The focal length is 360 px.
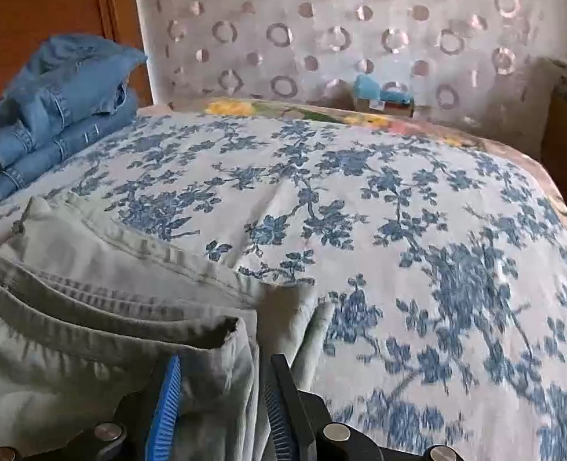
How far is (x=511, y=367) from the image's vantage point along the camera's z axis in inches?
6.21

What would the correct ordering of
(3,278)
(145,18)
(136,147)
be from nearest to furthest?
(3,278) < (136,147) < (145,18)

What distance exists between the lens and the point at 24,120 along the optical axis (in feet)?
0.98

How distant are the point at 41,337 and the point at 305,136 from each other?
1.135 feet

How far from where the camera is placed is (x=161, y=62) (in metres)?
1.98

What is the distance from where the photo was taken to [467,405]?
0.14 m

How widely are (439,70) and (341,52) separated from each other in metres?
0.52

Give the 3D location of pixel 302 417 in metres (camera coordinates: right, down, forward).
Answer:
(0.006, 0.045, 0.080)

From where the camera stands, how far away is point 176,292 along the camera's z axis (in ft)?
0.60

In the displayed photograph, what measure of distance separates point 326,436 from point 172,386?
0.153 ft

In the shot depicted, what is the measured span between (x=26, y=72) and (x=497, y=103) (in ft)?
6.59

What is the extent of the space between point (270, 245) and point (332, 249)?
4.1cm

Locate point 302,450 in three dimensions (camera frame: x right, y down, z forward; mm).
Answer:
(6, 47, 68)

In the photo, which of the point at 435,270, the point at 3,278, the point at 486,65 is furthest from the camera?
the point at 486,65

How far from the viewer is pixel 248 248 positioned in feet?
0.77

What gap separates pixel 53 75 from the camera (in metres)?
0.35

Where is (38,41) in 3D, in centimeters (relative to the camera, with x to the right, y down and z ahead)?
(-65.6, -57.9, 75.5)

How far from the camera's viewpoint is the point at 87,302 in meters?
0.15

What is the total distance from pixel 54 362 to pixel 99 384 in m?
0.03

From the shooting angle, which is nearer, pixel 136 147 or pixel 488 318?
pixel 488 318

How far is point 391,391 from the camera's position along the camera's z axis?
0.15 metres

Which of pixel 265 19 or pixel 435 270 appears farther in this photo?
pixel 265 19

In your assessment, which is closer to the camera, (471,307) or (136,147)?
(471,307)
